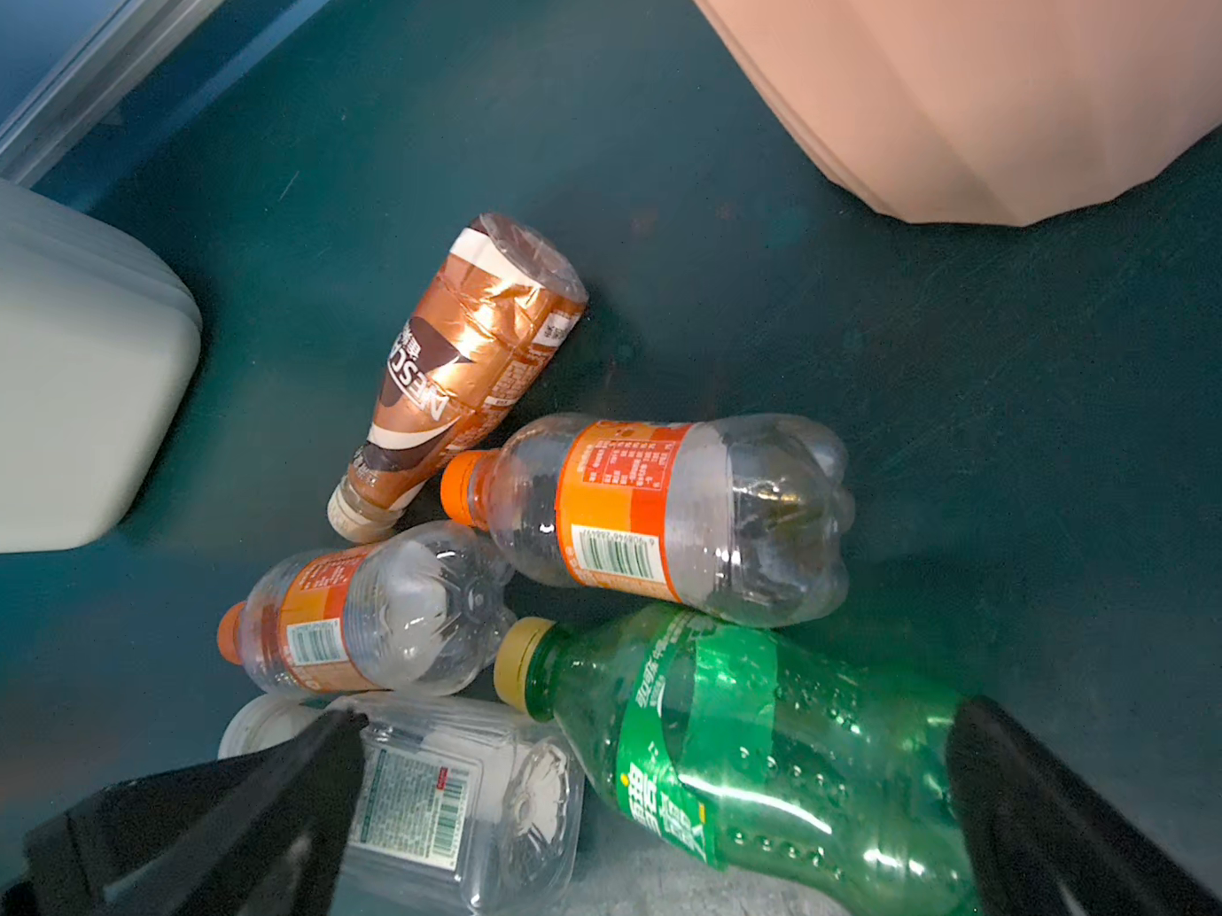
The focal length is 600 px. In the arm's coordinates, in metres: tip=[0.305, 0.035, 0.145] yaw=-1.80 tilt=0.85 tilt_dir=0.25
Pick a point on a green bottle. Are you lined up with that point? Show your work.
Green bottle: at (768, 755)
Spot straight below the gripper: (760, 672)
Offset right in the picture ≈ 0.002 m
Offset up in the picture ≈ -0.018 m
Picture right, in the arm's axes = (cos(yaw), sin(yaw)) = (cos(-1.80), sin(-1.80)) = (-0.227, -0.974)
Picture up, in the arm's axes = (-sin(yaw), cos(yaw)) = (0.974, -0.227)
Move = offset right · picture right + offset up · picture up = 0.002 · (-0.227, -0.974) + (-0.018) · (0.974, -0.227) = (-0.018, 0.002) m
Goal = tip + move = (0.305, 0.035) + (-0.018, 0.002) = (0.287, 0.037) m
Length of the move = √((-0.018)² + 0.002²) = 0.018 m
Lined up (within 0.02 m)? 0.018 < 0.02, so yes
